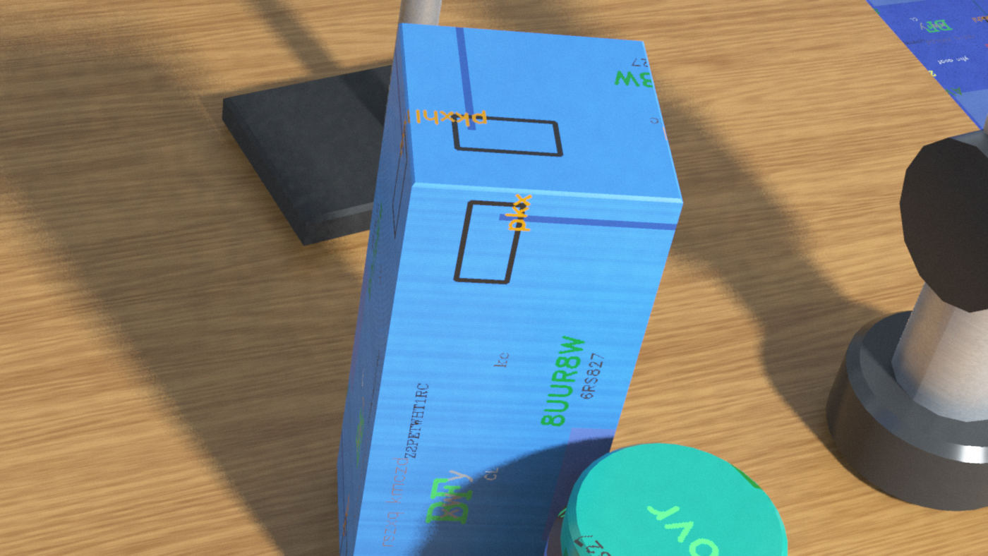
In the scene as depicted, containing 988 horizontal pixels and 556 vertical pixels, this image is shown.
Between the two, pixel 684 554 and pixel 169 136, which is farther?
pixel 169 136

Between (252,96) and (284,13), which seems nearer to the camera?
(252,96)

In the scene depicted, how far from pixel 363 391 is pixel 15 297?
183 mm

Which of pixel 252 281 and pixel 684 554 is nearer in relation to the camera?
pixel 684 554

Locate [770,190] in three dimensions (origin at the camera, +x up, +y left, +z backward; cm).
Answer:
(3.9, -12.1, -78.3)

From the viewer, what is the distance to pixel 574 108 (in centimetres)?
48.5

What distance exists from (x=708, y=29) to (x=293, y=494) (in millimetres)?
362

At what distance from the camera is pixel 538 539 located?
0.555 metres

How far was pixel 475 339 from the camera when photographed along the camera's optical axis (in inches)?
19.35

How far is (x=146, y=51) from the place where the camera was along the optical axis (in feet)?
2.582

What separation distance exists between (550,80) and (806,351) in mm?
258

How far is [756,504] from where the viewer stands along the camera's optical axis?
50.1cm

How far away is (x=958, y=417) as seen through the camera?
2.112 ft

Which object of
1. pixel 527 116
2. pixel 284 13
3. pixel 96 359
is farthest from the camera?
pixel 284 13

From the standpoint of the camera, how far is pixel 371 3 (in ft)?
2.756

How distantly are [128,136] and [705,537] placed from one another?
1.162 feet

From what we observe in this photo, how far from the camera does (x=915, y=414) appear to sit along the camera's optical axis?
2.110 feet

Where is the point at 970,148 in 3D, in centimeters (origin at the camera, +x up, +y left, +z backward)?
(4.2, -15.4, -57.8)

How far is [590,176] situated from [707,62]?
397mm

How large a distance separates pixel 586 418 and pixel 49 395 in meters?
0.218

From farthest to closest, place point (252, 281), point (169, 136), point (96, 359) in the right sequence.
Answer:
point (169, 136) → point (252, 281) → point (96, 359)

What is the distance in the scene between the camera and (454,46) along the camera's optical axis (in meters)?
0.497

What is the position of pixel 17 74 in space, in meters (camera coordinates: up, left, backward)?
(0.087, 0.203, -0.762)
